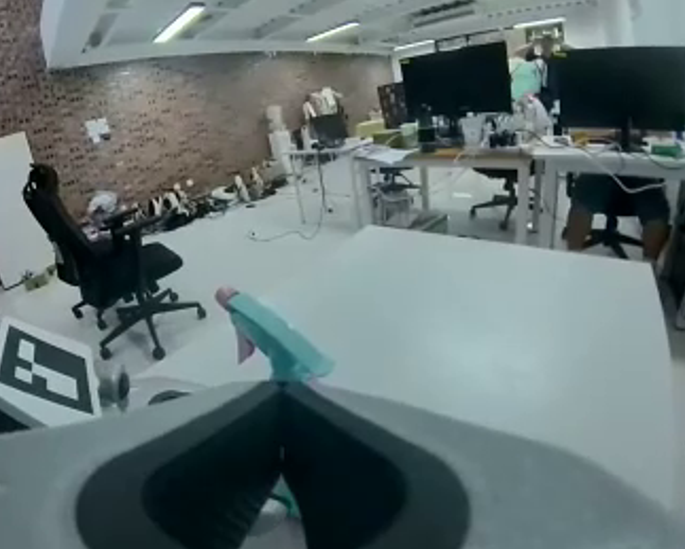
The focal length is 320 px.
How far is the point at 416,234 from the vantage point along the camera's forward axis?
72.0 centimetres

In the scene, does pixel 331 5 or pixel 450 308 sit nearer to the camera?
pixel 450 308

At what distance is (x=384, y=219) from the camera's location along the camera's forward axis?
227.4 centimetres

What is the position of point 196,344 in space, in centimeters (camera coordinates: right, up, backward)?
(-22.5, -11.6, -47.0)

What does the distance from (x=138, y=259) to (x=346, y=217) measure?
200.3cm

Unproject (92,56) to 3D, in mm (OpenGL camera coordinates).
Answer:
(-3101, 2706, -2670)

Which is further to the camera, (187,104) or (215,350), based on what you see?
(187,104)

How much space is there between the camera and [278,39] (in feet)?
15.44

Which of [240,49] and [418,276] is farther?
[240,49]

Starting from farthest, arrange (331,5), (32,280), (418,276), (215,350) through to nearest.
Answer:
(331,5) → (32,280) → (418,276) → (215,350)

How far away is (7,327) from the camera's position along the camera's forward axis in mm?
120

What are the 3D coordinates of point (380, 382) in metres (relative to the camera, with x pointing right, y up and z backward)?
(0.046, -0.128, -0.382)

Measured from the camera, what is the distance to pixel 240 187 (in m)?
4.07

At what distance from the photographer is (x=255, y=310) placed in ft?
0.62

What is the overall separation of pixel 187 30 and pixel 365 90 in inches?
139.06

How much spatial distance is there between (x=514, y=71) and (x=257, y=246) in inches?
99.31

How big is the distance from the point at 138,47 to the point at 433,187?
433.4cm

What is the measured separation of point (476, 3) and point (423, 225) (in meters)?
5.13

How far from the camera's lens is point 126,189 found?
362.8 centimetres

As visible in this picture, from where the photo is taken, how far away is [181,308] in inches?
72.57

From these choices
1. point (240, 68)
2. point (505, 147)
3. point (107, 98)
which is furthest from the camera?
point (240, 68)

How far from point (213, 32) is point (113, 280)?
4.60 metres

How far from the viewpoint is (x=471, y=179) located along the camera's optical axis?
11.523 feet
